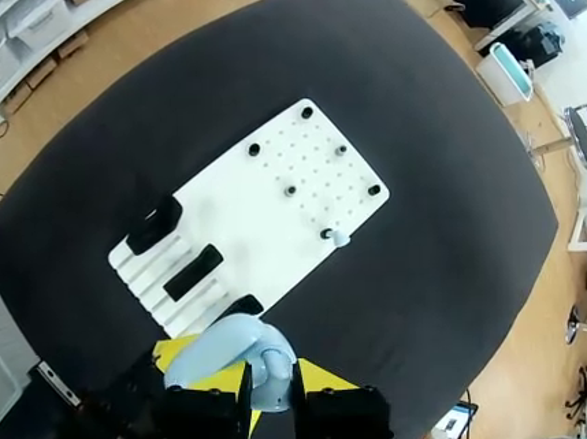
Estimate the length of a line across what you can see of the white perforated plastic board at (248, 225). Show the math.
Real span ≈ 15.8 cm
Endpoints: (205, 169), (294, 285)
Span in the image = √((294 - 205)² + (285 - 169)²) = 146 px
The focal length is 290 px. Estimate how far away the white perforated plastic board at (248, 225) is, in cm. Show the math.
Depth = focal length × real span / span in the image = 290 × 15.8 / 146 = 31.4 cm
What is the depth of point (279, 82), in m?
0.313
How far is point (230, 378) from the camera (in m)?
0.099
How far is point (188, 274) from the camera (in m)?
0.267
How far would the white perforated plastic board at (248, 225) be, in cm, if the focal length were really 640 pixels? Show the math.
Depth = focal length × real span / span in the image = 640 × 15.8 / 146 = 69.3 cm
